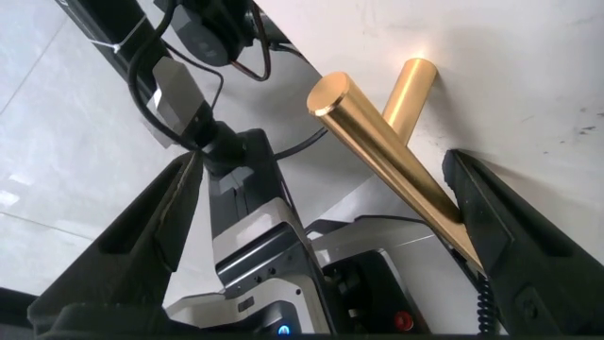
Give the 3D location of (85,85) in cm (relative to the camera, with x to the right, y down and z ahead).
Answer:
(-42.0, -16.2, 59.1)

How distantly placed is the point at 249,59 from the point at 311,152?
29.9 centimetres

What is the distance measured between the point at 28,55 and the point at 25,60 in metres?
0.01

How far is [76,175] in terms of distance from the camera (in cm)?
70.5

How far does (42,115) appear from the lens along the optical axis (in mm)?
607

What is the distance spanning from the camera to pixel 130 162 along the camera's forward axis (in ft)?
2.35

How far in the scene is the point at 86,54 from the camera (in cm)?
56.1

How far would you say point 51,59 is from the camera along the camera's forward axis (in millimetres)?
551

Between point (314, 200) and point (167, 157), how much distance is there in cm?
45.7

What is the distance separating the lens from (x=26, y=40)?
0.53 m

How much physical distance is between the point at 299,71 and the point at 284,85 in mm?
47

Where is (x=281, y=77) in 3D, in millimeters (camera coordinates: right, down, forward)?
(-45, -202, 685)

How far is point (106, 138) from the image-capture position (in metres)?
0.66

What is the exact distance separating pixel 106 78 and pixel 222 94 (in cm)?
22.5

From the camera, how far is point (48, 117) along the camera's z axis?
612 millimetres

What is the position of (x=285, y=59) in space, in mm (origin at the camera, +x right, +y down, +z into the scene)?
(-36, -235, 658)

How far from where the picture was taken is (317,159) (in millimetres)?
865

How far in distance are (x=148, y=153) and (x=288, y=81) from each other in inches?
14.33
